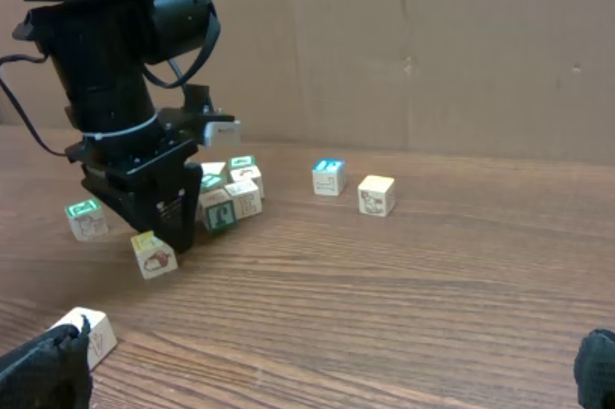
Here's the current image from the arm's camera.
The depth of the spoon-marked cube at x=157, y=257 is 42.9 centimeters.
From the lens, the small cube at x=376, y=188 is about 49.2 centimeters away.
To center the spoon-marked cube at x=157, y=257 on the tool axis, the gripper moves 16.7 centimeters left and 17.4 centimeters down.
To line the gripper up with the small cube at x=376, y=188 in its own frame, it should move 3.0 centimeters right and 14.6 centimeters down.
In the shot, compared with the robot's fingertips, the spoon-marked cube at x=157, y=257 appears higher.
